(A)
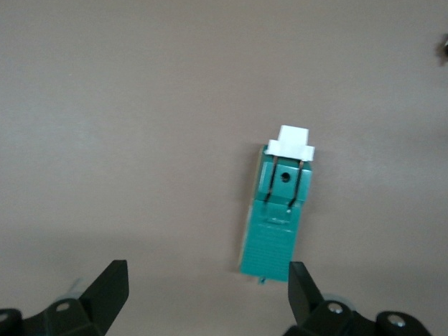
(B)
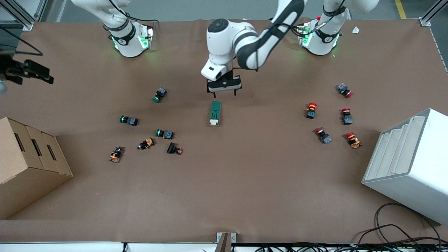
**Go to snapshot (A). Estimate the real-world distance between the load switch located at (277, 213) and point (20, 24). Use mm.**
336 mm

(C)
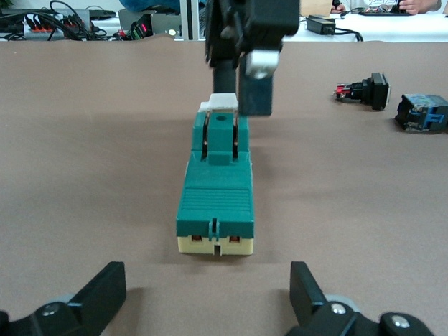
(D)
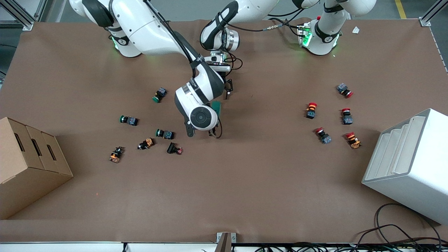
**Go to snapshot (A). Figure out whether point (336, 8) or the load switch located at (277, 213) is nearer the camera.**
the load switch located at (277, 213)

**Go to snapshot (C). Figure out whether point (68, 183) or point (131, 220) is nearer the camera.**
point (131, 220)

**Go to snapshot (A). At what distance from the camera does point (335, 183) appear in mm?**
277 mm

